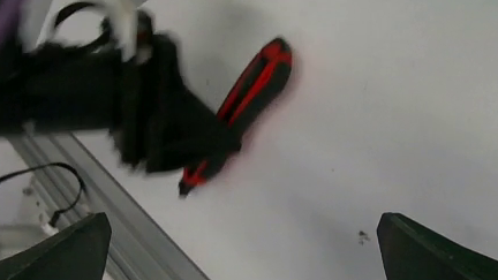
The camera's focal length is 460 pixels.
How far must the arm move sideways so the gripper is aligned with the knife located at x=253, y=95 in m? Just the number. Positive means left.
-0.007
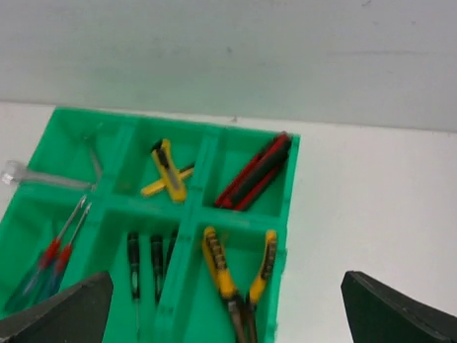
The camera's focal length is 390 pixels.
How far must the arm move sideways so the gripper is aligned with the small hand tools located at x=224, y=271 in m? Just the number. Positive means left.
0.004
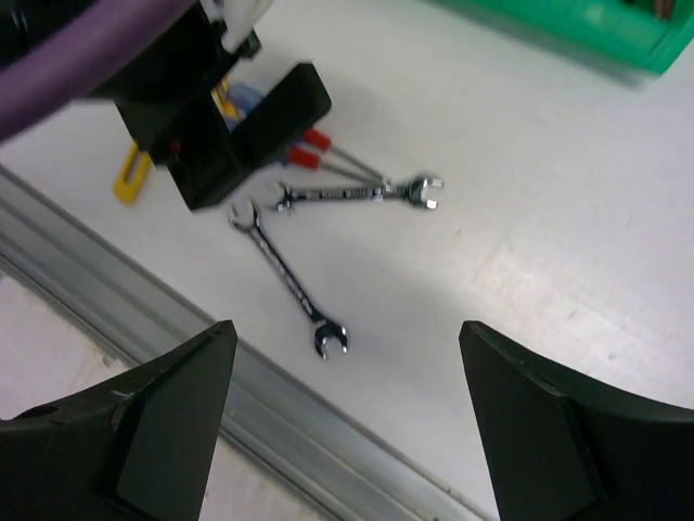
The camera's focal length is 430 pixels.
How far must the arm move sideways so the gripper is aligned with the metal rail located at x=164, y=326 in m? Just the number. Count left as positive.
0.168
